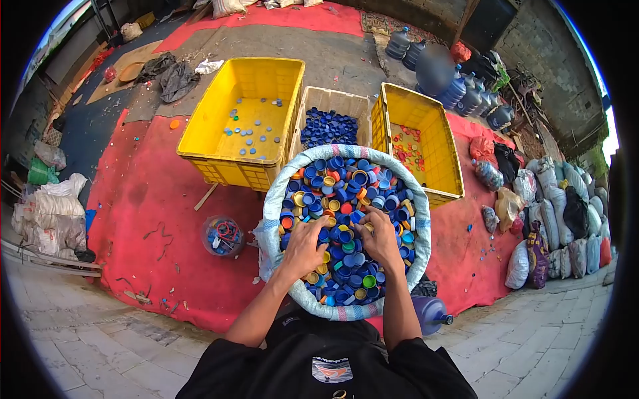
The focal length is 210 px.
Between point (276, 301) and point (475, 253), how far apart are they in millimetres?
2000

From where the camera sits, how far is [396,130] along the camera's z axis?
1240mm

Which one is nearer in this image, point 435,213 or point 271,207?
point 271,207

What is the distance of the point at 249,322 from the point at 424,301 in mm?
1118

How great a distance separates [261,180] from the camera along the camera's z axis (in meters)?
0.836

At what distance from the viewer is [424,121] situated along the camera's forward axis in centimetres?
113.9

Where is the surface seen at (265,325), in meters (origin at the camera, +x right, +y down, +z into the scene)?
(-0.093, 0.247, 0.343)

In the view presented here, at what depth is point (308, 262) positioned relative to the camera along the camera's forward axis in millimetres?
386

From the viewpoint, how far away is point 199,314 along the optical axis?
118.4cm

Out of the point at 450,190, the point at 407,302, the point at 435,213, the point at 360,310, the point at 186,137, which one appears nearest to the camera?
the point at 407,302

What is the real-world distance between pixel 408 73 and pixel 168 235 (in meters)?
3.134

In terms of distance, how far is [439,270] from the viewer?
4.509 ft

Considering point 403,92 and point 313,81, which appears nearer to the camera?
point 403,92

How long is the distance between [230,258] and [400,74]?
8.936 ft

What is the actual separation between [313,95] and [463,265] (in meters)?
1.837

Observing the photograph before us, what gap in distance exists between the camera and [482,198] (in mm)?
1619

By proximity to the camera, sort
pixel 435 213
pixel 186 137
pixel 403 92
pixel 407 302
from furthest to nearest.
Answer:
pixel 435 213 → pixel 403 92 → pixel 186 137 → pixel 407 302

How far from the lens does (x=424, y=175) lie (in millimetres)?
1141

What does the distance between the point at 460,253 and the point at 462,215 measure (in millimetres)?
348

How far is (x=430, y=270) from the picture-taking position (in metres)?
1.438

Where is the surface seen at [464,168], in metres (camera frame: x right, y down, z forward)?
(1.678, -0.350, 1.776)

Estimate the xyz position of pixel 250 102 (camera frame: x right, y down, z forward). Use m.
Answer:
(-0.375, -0.592, 1.092)

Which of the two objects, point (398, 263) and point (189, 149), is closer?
point (398, 263)
